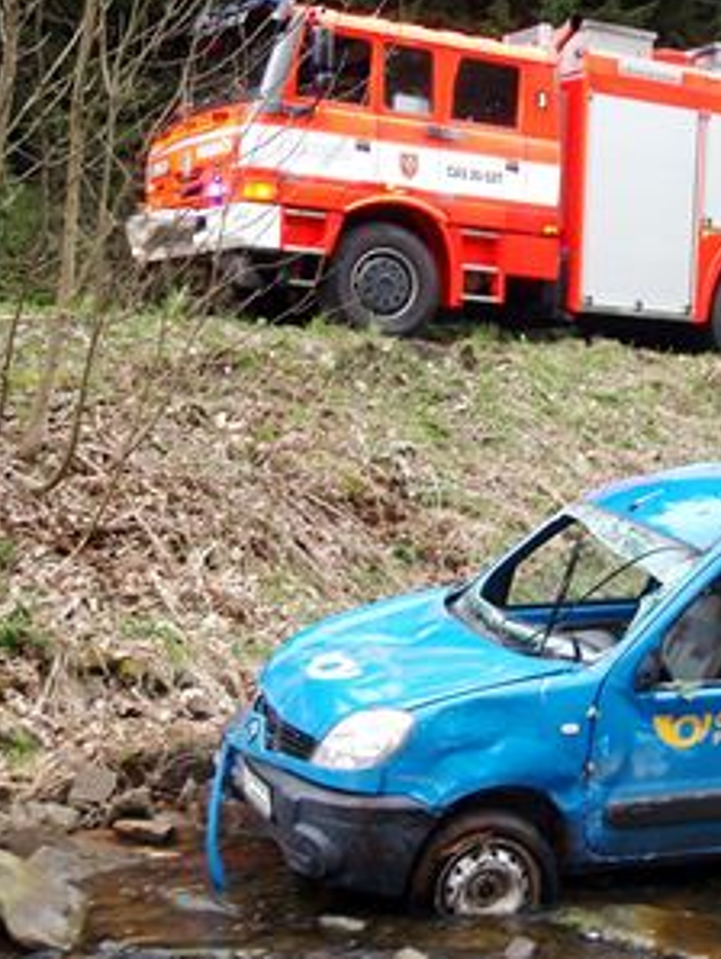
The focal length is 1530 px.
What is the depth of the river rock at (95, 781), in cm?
638.7
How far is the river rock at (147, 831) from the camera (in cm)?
619.1
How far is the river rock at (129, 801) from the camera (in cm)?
637.1
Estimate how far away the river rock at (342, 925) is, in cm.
530.1
